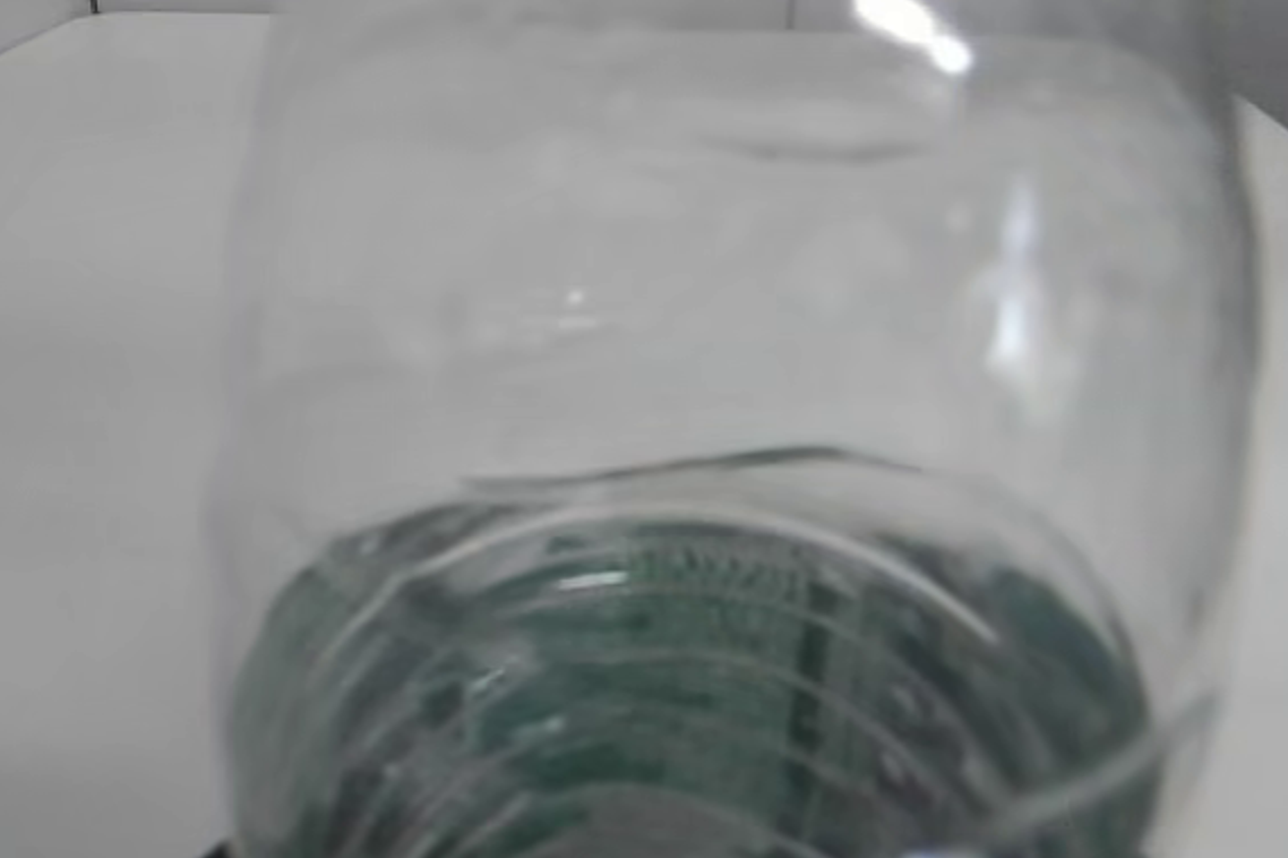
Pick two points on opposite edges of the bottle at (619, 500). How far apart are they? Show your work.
True size ≈ 23.8 cm
Edge pixels: (213, 500), (1241, 500)
Apparent size = 1241 - 213 = 1028 px
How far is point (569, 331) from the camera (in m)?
0.325
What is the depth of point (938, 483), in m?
0.268
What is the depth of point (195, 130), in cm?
45.6
